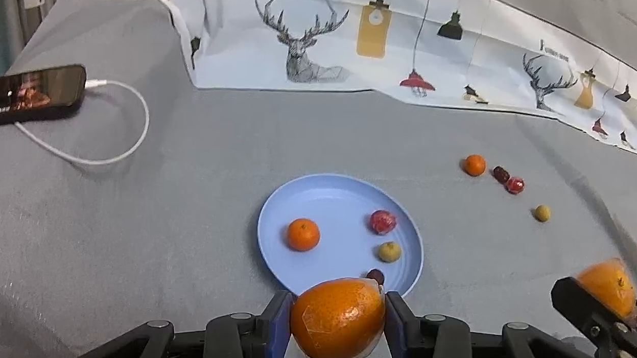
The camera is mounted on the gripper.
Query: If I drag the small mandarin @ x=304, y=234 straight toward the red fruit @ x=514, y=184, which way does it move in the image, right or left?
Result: right
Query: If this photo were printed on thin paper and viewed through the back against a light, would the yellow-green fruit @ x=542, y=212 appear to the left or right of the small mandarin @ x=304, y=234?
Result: left
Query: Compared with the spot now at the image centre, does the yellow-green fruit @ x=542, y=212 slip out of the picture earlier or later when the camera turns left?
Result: earlier
